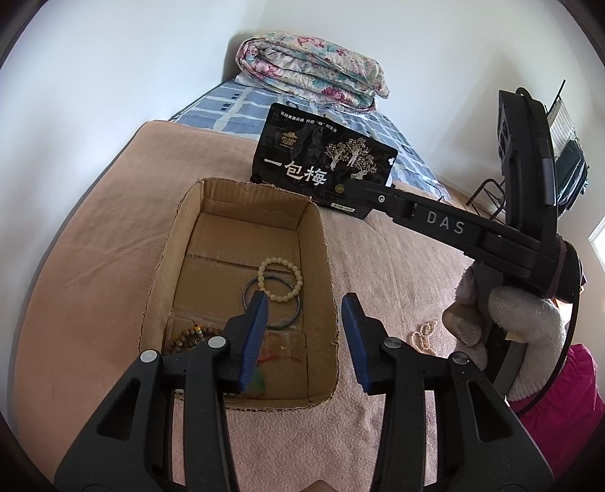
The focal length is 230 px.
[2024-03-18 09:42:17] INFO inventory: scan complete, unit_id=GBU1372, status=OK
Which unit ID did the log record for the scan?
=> GBU1372
what is distance of the folded floral quilt at pixel (310, 75) to the camera
Measure in cm.
=> It's 88.9 centimetres away.
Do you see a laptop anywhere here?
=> No
Can you estimate how far the black snack bag at pixel (321, 168) is from the open cardboard box at pixel (162, 265)? Measure in cm.
=> 29.3 centimetres
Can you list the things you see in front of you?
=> Cardboard box, beaded bracelets, black bag, folded quilt, another gripper
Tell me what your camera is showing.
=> An open cardboard box holding bracelets sits on a pinkish-brown blanket, with a black bag and a folded floral quilt behind it and a gloved hand holding another gripper on the right.
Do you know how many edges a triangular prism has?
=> Nine
